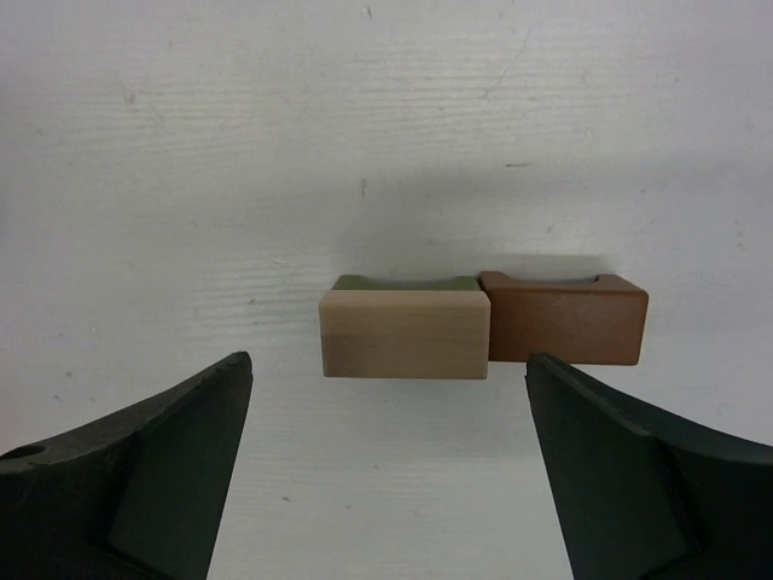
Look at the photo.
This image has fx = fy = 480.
Prompt: Which side of the fingers is the tan block at 379,332 on, and how far over, in cm? Answer in a sentence.
Response: That's 0.4 centimeters to the left.

Prompt: How far is it, along the gripper's heading, from the fingertips to the tan block at 379,332, in cm? Tell me briefly.
Response: The tan block at 379,332: 1.3 centimeters.

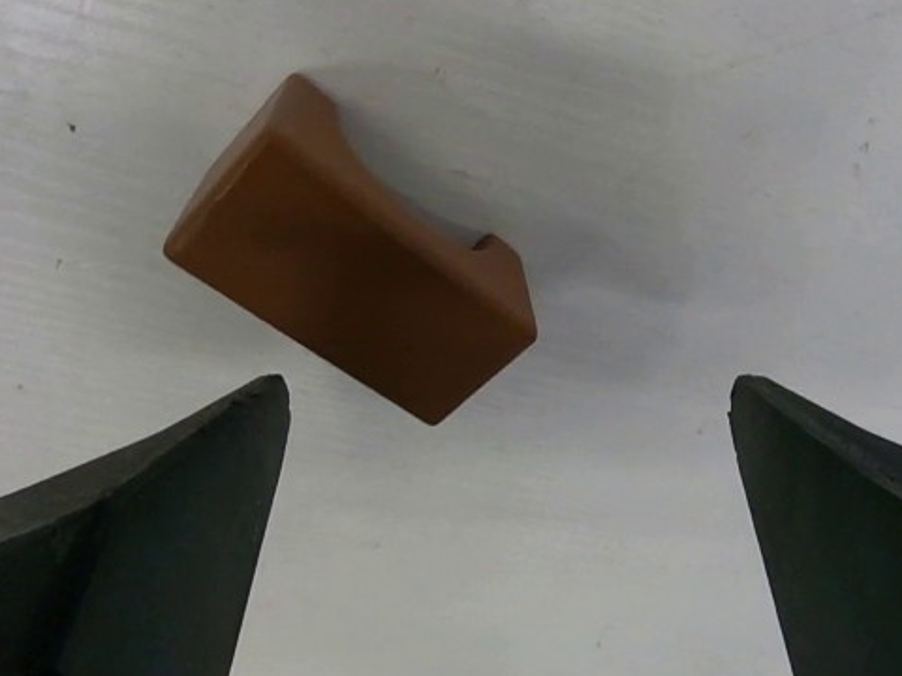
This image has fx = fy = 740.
Prompt: Which side of the fingers is the brown block at 290,228 on, and how far over, in cm? Answer in a sentence.
Response: That's 3.3 centimeters to the left.

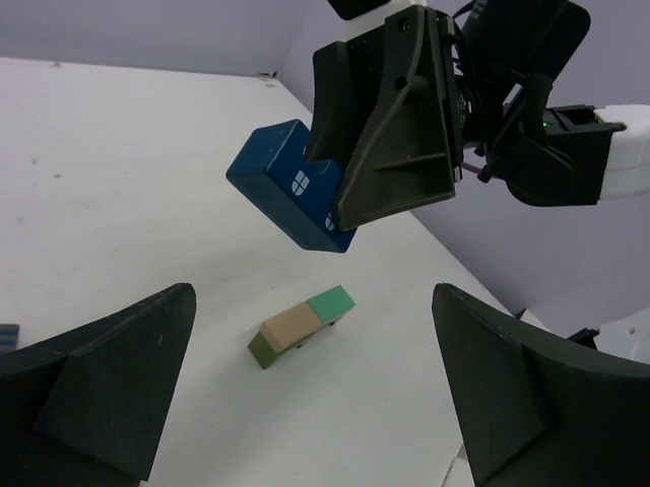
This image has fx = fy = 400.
Prompt: Which side of the fingers is the blue block at 291,190 on, and how far over, in cm? Answer in a sentence.
Response: That's 0.8 centimeters to the left.

